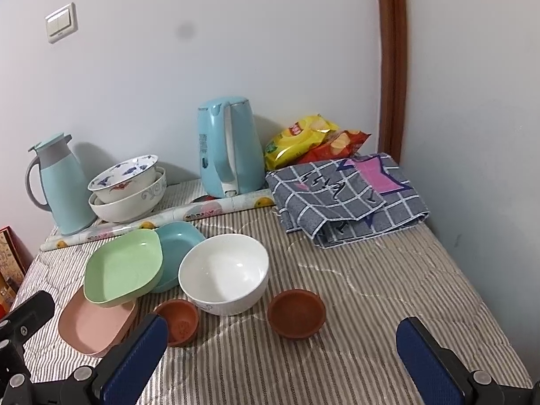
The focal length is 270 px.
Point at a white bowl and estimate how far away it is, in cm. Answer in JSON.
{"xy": [223, 274], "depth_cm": 39.2}
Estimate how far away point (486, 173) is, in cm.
39.3
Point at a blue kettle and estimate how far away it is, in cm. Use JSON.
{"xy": [231, 161], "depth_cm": 48.4}
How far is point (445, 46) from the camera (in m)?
0.375
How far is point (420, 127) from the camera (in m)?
0.567
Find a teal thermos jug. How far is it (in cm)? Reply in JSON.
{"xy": [62, 177], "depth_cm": 46.0}
